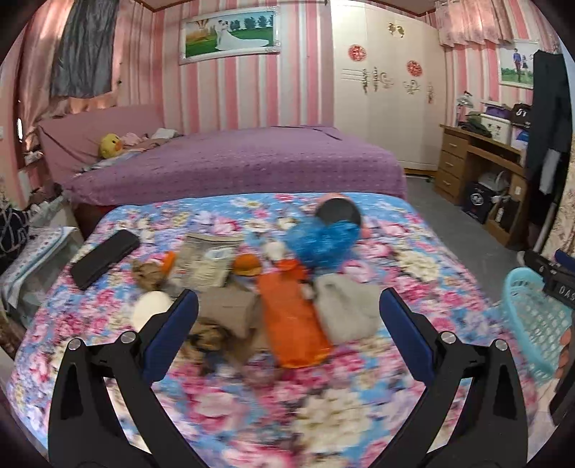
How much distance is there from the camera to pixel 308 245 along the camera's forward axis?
0.906 feet

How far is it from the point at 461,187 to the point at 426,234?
75.50 inches

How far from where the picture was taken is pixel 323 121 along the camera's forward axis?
8.693 ft

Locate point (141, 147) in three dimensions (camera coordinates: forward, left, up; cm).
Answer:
(162.8, 134.5, 75.2)

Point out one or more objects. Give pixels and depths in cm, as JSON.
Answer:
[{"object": "blue pom-pom", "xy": [323, 241], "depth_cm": 27.6}, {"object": "grey rag", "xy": [344, 309], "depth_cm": 20.9}, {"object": "floral bedspread", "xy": [287, 413], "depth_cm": 13.5}, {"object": "orange bag", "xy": [291, 324], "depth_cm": 21.0}, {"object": "newspaper", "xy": [204, 259], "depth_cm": 28.6}]

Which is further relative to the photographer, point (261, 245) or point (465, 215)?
point (465, 215)

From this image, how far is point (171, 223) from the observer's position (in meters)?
0.395

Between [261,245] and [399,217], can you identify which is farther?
[399,217]

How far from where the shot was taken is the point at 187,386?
0.496 feet

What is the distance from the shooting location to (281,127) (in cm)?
225.3

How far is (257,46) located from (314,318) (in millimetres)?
3088

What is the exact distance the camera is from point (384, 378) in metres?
0.156

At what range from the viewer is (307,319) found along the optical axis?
217mm

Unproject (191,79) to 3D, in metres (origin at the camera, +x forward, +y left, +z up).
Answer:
(2.240, 1.265, 1.976)

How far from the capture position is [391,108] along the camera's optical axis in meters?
2.064

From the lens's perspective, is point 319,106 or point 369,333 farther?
point 319,106

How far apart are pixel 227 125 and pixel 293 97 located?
937 mm

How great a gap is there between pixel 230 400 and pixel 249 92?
9.872 feet
